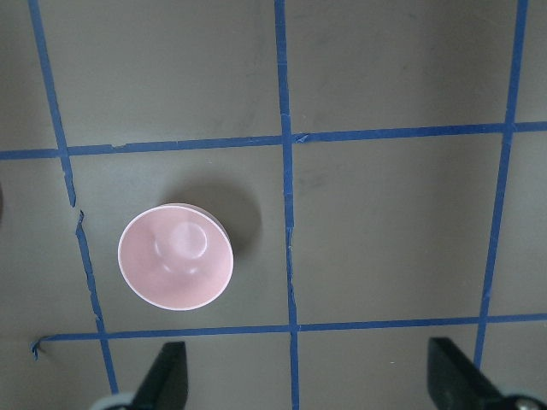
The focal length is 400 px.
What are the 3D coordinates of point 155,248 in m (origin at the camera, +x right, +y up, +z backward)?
(-0.139, -0.050, -0.463)

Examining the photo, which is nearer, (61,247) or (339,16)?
(339,16)

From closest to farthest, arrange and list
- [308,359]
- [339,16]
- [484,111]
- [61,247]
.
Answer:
[339,16]
[484,111]
[61,247]
[308,359]

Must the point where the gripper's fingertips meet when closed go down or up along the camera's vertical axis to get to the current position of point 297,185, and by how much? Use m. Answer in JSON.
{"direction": "up", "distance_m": 0.081}

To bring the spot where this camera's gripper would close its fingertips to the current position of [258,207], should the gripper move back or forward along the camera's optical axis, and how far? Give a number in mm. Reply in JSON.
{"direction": "forward", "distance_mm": 291}

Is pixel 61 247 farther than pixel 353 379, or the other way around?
pixel 353 379

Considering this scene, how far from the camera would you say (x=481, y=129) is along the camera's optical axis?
1.380ft

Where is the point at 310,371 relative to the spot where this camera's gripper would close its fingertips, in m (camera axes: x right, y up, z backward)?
(0.035, -0.160, -0.360)

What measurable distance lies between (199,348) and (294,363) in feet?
0.41

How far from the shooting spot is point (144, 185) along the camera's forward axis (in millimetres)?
444

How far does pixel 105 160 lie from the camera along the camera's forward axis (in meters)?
0.43

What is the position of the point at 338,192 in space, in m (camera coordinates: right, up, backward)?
(0.071, 0.015, -0.443)

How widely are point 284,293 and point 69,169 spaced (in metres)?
0.28

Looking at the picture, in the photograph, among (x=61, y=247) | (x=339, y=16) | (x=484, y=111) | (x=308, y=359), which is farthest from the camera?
(x=308, y=359)

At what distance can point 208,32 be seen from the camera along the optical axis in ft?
1.29

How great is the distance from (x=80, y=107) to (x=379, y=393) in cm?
50.7

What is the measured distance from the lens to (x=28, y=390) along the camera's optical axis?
0.53 m

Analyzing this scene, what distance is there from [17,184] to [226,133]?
243 mm

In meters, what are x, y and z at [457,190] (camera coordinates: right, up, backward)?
(0.204, 0.017, -0.442)

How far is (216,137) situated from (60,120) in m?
0.17

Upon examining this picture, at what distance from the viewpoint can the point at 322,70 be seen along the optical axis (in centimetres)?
40.3

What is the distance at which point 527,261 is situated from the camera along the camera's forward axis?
18.45 inches

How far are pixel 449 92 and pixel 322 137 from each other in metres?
0.14

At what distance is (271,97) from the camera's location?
1.352ft

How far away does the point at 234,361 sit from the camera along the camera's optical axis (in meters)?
0.52

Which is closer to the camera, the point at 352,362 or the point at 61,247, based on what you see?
the point at 61,247

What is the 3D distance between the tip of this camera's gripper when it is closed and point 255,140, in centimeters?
29.7
